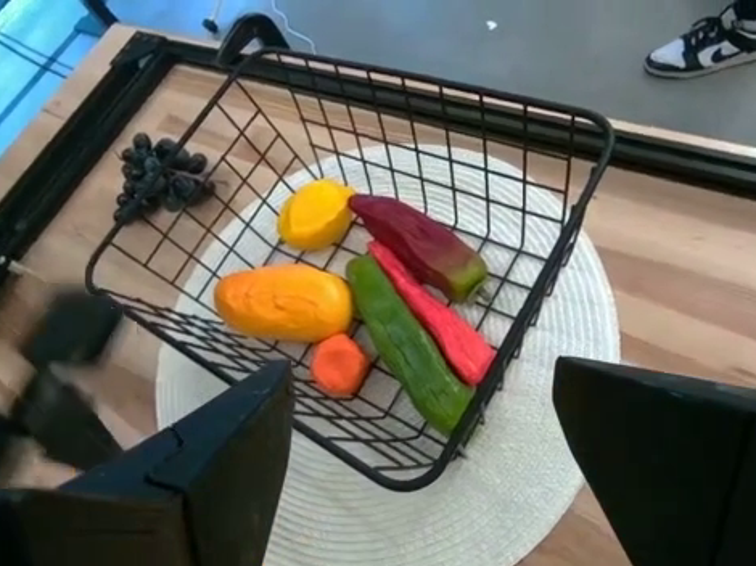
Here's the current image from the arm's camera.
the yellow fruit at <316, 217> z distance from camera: 42.6 centimetres
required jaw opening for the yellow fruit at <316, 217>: 5.9 centimetres
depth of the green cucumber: 35.3 centimetres
